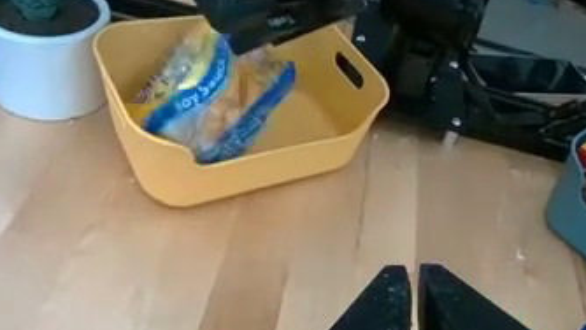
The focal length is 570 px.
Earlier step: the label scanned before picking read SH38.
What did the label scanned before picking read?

SH38

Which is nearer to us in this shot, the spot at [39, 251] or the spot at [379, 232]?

the spot at [39, 251]

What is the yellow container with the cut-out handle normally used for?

Holding or storing small items

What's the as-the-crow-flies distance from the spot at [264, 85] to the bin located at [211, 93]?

about 0.045 m

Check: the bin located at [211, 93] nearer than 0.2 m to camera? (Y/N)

N

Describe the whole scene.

A yellow bin holding clear plastic packaging with blue bands sits on a light wooden surface, with black robotic equipment above and behind it. A white pot with a dark green plant is at the upper left, and part of a blue-grey container shows at the right edge. Two black gripper fingers are visible at the bottom.

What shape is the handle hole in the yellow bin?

An elongated oval slot

